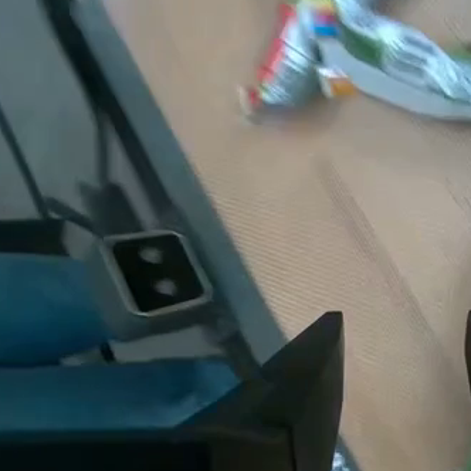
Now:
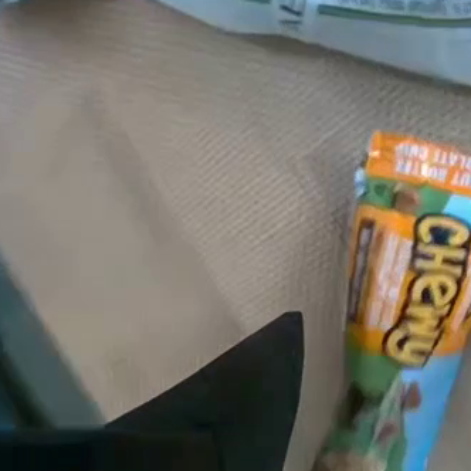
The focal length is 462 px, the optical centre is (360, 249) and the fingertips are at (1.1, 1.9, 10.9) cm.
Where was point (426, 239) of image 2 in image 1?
out of view
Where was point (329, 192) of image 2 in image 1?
out of view
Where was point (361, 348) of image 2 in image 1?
out of view
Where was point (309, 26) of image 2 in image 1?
out of view
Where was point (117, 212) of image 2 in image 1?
[333, 233]
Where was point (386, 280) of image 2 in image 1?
out of view
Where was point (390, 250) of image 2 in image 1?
out of view
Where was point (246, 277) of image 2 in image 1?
[428, 275]
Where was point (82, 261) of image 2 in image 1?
[305, 267]
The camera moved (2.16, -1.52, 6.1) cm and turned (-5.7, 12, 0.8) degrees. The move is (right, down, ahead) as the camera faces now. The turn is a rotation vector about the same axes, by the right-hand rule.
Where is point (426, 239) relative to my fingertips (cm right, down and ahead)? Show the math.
In image 1: out of view, so can't triangulate
Depth by eye ≈ 9.7 cm
Right of the camera = (x - centre x) · depth / focal length = (426 - 360) · 9.7 / 462 = 1.4 cm
Down from the camera = (y - centre y) · depth / focal length = (239 - 249) · 9.7 / 462 = -0.2 cm
From the fingertips = (right, down, depth) - fingertips = (1.4, -0.2, 9.7) - (1.1, 1.9, 10.9) = (0.3, -2.1, -1.2) cm
Is that point where the fingertips would close? no
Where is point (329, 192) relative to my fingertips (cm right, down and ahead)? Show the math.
In image 1: out of view, so can't triangulate
Depth by eye ≈ 12.4 cm
Right of the camera = (x - centre x) · depth / focal length = (329 - 360) · 12.4 / 462 = -0.8 cm
Down from the camera = (y - centre y) · depth / focal length = (192 - 249) · 12.4 / 462 = -1.5 cm
From the fingertips = (right, down, depth) - fingertips = (-0.8, -1.5, 12.4) - (1.1, 1.9, 10.9) = (-1.9, -3.4, 1.5) cm
Is that point where the fingertips would close? no
